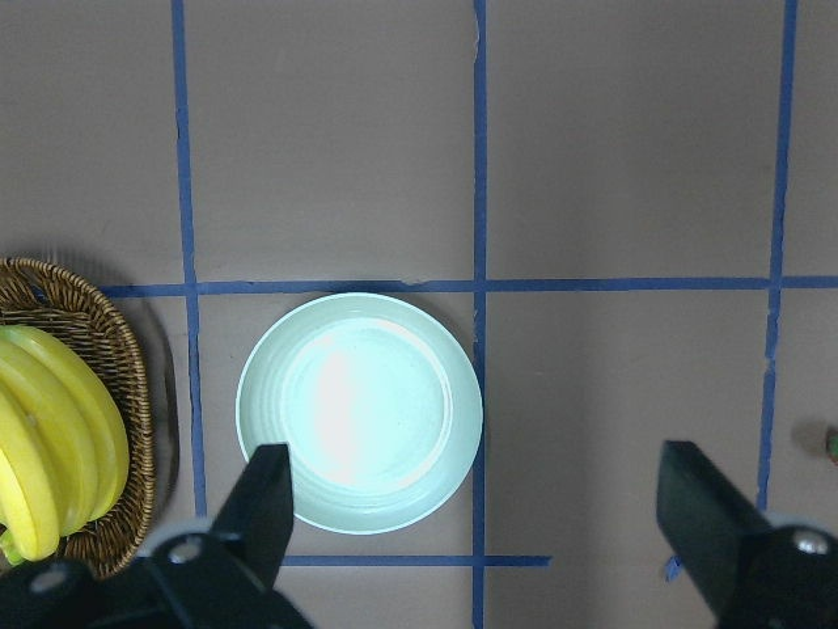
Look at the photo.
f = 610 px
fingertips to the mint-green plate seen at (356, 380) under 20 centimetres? no
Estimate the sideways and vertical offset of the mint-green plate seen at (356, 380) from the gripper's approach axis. 7.9 centimetres to the left; 8.9 centimetres down
